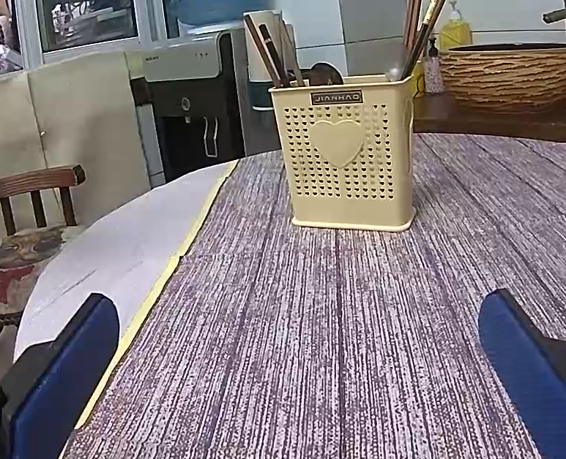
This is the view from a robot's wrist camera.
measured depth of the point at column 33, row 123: 96.7 centimeters
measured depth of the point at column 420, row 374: 26.5 centimeters
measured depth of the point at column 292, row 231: 49.6 centimeters
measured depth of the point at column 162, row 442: 23.8 centimeters
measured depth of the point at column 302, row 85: 47.3 centimeters
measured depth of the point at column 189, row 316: 36.2 centimeters
